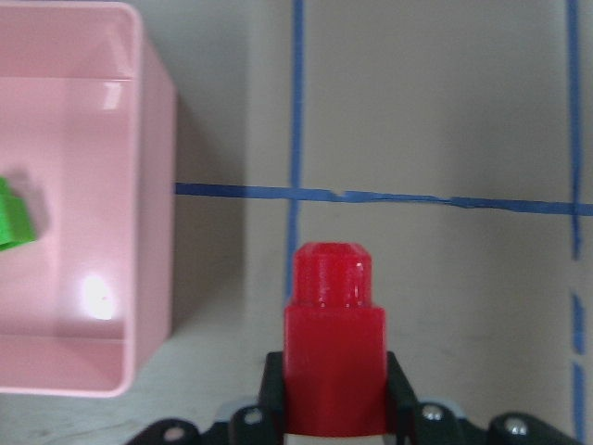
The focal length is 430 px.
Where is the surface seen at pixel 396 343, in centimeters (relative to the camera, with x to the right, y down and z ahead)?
(8.0, 9.9, 35.2)

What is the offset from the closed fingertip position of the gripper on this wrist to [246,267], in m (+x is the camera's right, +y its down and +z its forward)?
(-0.054, -0.020, 0.197)

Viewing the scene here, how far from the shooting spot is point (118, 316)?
0.355 meters

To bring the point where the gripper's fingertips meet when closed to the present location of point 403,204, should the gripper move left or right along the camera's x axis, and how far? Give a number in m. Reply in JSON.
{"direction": "right", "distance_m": 0.075}

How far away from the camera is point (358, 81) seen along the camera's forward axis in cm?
36.5

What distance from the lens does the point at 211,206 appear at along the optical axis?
1.183 ft

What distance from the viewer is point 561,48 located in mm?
364

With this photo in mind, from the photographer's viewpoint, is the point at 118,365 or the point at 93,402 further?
the point at 93,402

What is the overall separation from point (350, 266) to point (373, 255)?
21.9 centimetres

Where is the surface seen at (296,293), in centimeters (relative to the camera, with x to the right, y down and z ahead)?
(-0.1, 2.5, 14.9)

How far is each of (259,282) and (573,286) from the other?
0.843 ft

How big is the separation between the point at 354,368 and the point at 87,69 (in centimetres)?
33.4

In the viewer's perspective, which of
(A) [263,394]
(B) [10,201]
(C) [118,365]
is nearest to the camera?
(A) [263,394]

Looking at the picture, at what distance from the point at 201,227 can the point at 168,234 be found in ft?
0.089

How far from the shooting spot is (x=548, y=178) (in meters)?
0.358

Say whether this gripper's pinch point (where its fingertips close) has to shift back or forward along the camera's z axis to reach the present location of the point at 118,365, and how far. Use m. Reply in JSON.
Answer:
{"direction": "forward", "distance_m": 0.137}

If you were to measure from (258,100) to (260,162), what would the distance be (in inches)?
2.09

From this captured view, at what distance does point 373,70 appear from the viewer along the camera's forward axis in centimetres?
36.5

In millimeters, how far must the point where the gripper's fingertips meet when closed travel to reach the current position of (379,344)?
35

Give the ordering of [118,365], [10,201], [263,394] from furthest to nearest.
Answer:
1. [10,201]
2. [118,365]
3. [263,394]

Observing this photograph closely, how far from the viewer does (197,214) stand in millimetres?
360

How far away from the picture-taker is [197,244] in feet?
1.177

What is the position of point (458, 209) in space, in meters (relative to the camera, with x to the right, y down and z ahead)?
(0.132, -0.011, 0.357)

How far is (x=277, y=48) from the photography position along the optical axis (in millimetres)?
367

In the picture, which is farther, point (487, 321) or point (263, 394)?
point (487, 321)

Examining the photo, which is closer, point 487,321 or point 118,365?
point 118,365

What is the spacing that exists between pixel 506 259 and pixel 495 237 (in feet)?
0.064
